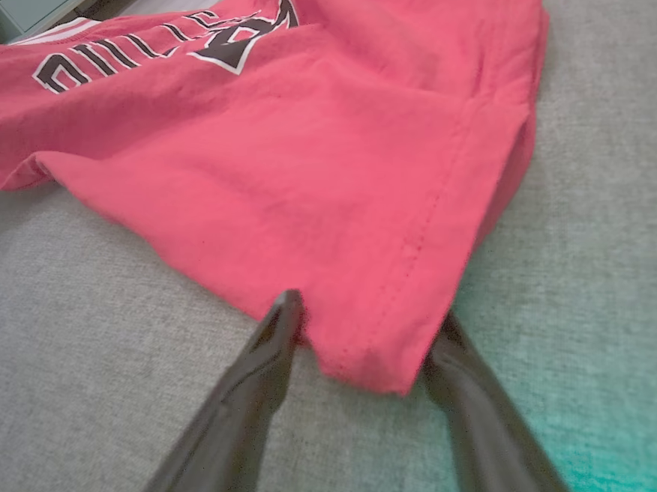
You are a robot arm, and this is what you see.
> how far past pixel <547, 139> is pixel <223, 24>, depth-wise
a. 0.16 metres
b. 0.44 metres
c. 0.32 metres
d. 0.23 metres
a
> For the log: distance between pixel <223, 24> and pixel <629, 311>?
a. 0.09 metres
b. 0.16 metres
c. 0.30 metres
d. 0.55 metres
c
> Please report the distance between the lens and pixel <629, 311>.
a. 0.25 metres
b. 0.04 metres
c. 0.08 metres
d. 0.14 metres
c
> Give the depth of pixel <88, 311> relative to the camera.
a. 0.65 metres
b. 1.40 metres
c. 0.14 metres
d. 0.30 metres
c
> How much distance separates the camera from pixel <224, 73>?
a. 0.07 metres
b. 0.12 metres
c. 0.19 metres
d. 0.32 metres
c
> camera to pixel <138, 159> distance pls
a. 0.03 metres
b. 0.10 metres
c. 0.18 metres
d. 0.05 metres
c
